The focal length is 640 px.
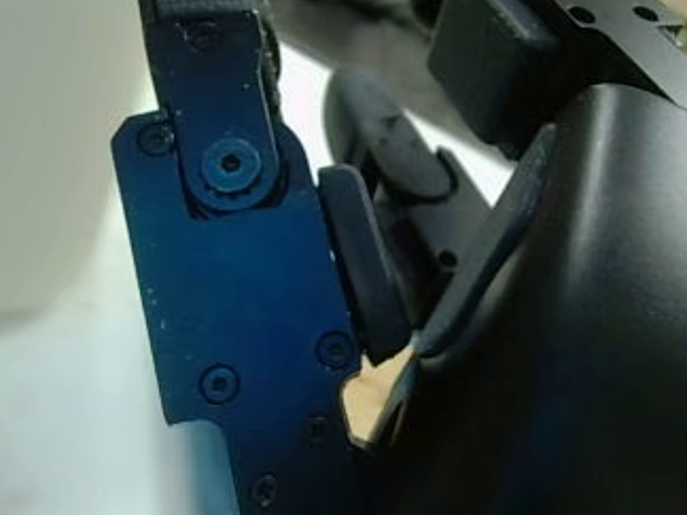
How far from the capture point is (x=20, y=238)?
23.0cm

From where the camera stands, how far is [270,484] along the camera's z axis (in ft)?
0.24

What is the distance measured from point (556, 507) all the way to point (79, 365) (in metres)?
0.23

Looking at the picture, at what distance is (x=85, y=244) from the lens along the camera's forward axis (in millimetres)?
250

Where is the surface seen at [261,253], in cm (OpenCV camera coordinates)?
(-0.9, -0.1, 7.5)

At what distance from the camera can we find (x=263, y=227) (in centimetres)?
7.5

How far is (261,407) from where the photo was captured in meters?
0.07

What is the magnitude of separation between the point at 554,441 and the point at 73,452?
210 millimetres

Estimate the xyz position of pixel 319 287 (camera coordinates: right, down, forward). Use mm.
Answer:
(-3, 3, 74)

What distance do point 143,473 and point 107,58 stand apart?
140 millimetres

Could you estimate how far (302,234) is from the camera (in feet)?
0.25

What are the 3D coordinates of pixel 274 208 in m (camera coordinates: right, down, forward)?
(-0.008, -0.006, 0.076)

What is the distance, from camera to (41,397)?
0.774 feet

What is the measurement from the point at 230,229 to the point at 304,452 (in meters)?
0.03

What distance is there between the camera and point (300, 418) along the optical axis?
0.239 ft

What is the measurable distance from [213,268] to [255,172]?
1.2 centimetres

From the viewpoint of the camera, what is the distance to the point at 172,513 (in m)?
0.23
